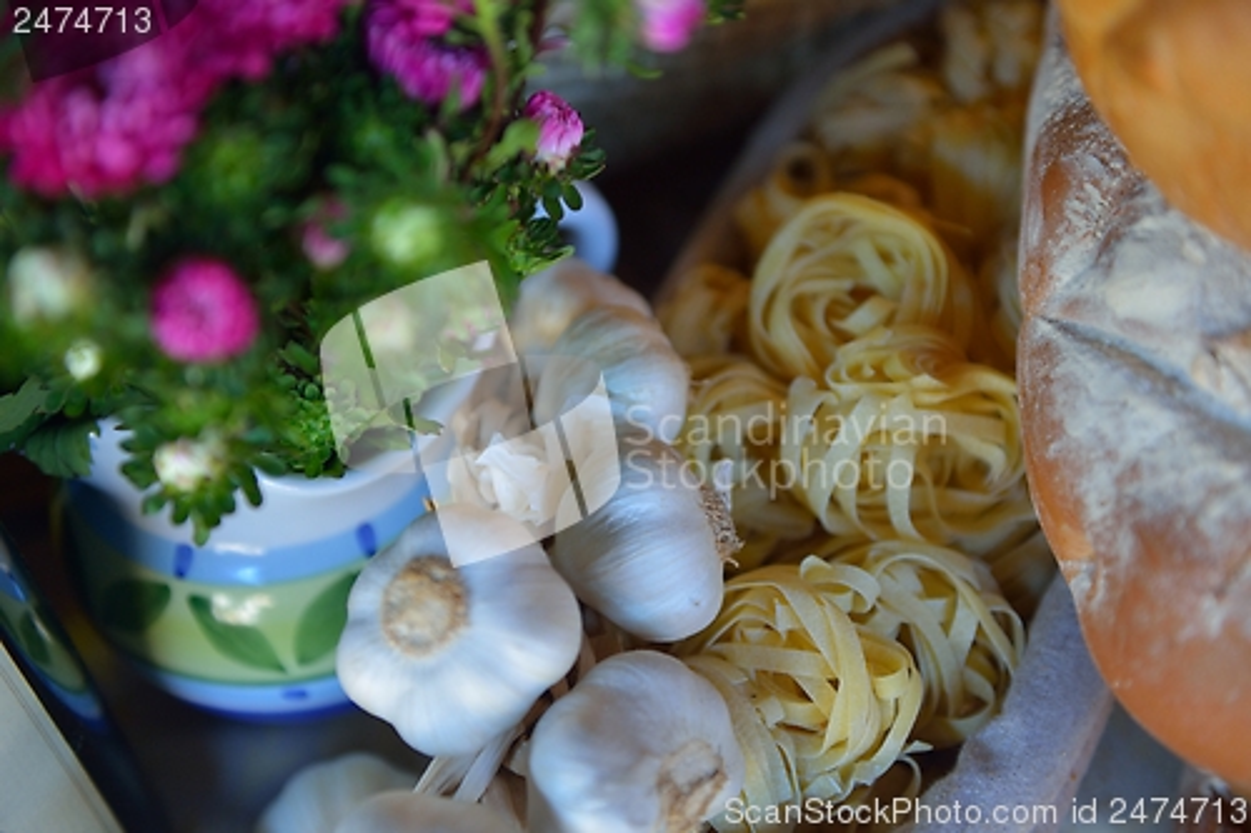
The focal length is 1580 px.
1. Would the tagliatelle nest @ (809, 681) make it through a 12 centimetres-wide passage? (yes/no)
Yes
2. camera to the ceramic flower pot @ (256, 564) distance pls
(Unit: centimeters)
40.4 centimetres
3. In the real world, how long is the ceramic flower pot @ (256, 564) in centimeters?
16.7 centimetres
